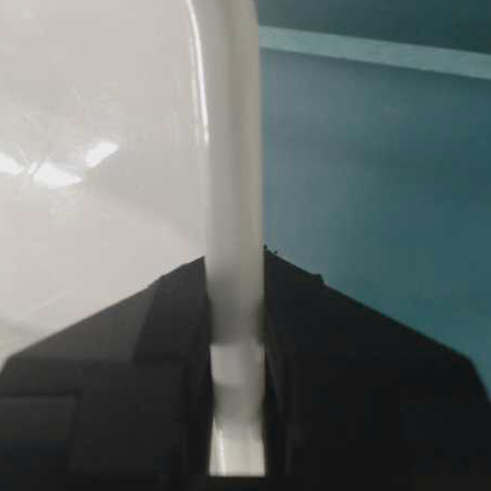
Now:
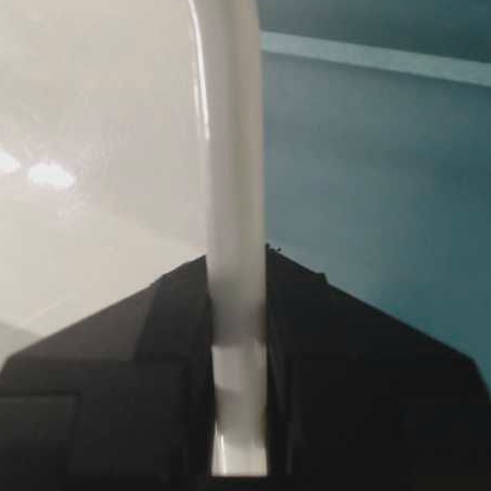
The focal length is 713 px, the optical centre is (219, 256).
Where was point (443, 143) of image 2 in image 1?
[382, 133]
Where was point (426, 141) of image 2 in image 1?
[365, 133]
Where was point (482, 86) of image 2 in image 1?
[419, 72]
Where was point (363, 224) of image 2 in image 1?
[305, 221]
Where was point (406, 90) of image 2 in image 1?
[340, 79]
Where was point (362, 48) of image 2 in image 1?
[291, 36]
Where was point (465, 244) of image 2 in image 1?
[411, 239]
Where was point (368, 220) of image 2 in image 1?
[310, 217]
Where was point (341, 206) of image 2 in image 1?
[281, 203]
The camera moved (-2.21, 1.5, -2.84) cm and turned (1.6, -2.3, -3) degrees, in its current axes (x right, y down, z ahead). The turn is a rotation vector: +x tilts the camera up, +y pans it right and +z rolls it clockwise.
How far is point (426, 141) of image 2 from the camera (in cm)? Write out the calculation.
Match in image 1: (365, 133)
Lens distortion: small
With the camera's turn undone = (365, 133) rotated by (-1.6, 2.3, 3) degrees = (400, 161)
Shift in x = 400 - 426 = -26 px
Pixels from centre = 400 - 219 = 181 px
Depth = (focal length · move right - pixels from centre · move ahead) / shift = (713 · (-2.21) - 181 · (-2.84)) / (-26) = (-1575.73 - (-514.04)) / (-26) = -1061.69 / (-26) = 40.8 cm
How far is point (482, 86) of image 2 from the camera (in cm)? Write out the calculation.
Match in image 1: (419, 72)
Lens distortion: small
With the camera's turn undone = (419, 72) rotated by (-1.6, 2.3, 3) degrees = (458, 102)
Shift in x = 458 - 482 = -24 px
Pixels from centre = 458 - 219 = 239 px
Depth = (focal length · move right - pixels from centre · move ahead) / shift = (713 · (-2.21) - 239 · (-2.84)) / (-24) = (-1575.73 - (-678.76)) / (-24) = -896.97 / (-24) = 37.4 cm
